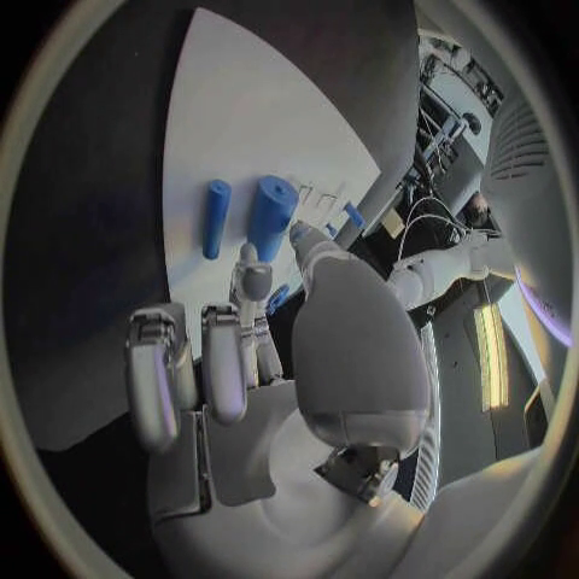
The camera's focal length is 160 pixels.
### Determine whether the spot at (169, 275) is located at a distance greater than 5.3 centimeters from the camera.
Yes

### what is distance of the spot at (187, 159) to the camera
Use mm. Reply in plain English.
The distance from the camera to the spot at (187, 159) is 69 millimeters.

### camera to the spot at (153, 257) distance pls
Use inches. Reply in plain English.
In camera coordinates, the spot at (153, 257) has a depth of 3.7 inches.

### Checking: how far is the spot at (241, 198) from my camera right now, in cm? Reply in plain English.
The distance from the camera to the spot at (241, 198) is 11.8 centimeters.

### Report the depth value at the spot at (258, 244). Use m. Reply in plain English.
The spot at (258, 244) lies at roughly 0.137 meters from the camera.

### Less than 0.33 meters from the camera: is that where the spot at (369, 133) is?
Yes

